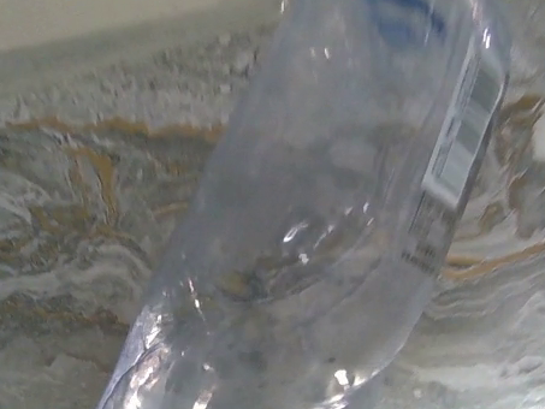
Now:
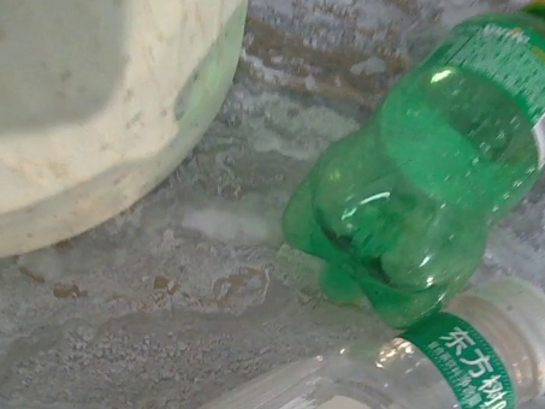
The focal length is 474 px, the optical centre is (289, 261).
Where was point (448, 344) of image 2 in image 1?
out of view
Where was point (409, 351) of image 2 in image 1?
out of view
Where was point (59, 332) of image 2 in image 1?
out of view
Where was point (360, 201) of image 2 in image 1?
out of view
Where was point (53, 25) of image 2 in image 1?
out of view
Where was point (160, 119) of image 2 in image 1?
out of view
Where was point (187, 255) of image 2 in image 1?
out of view
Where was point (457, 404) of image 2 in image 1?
out of view
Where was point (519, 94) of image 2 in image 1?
out of view
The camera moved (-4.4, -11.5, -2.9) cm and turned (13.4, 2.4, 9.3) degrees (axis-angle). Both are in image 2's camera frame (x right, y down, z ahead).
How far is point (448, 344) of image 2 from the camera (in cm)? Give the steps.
In image 1: out of view, so can't triangulate
Depth by eye ≈ 14.1 cm
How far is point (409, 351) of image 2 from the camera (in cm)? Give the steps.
In image 1: out of view, so can't triangulate
Depth by eye ≈ 14.2 cm
